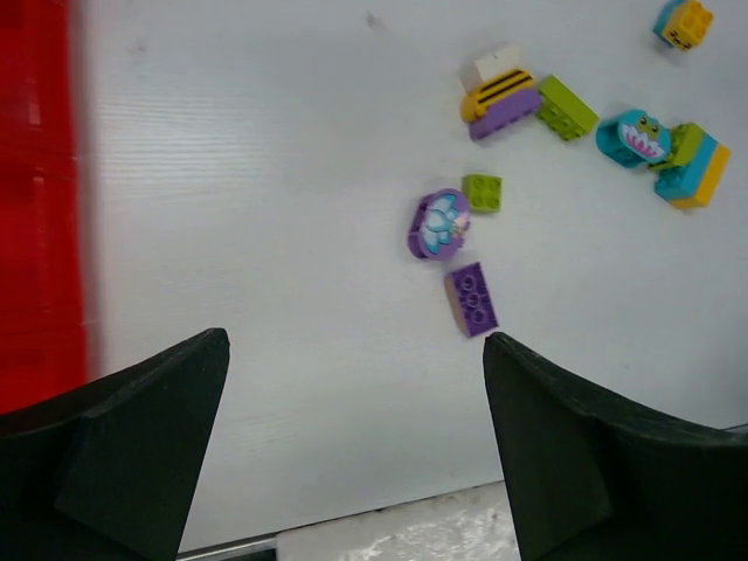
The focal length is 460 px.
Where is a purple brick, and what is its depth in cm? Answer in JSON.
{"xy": [526, 102], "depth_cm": 39.9}
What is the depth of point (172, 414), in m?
0.109
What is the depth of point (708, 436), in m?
0.066
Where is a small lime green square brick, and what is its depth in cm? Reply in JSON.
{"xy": [482, 189], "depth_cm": 40.6}
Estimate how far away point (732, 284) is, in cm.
50.4
